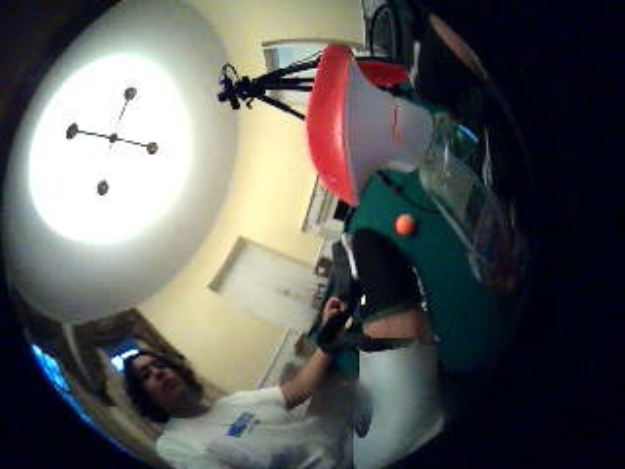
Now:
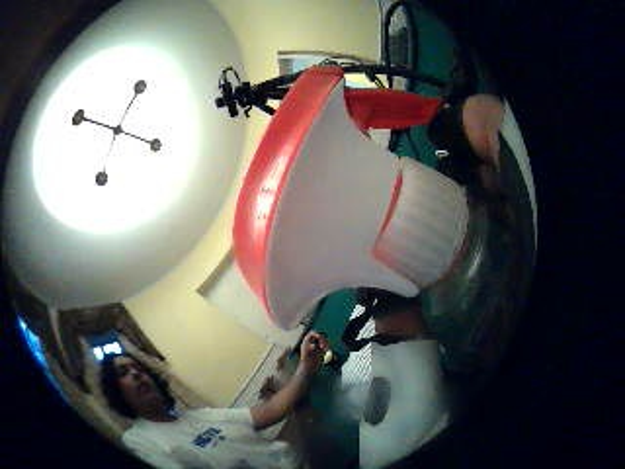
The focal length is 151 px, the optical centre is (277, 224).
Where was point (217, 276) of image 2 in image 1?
[226, 271]
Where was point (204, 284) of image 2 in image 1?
[214, 280]
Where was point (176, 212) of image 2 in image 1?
[179, 212]
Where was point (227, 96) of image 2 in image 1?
[228, 91]
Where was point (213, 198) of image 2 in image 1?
[214, 194]
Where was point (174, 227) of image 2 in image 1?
[179, 228]
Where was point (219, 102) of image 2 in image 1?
[222, 97]
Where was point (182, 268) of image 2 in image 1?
[191, 267]
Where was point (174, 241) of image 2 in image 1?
[180, 241]
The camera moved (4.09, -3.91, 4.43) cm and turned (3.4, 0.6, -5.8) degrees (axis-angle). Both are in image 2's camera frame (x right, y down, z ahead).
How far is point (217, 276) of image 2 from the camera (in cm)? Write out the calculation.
Match in image 1: (226, 271)
Lens distortion: small
With the camera's turn undone = (226, 271) rotated by (-3.4, -0.6, 5.8) degrees = (218, 276)
Shift in x = 218 - 217 = 1 px, too small to triangulate
Depth by eye ~ 327.1 cm
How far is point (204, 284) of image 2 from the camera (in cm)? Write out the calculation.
Match in image 1: (214, 280)
Lens distortion: too large to triangulate
Depth by eye ~ 296.8 cm
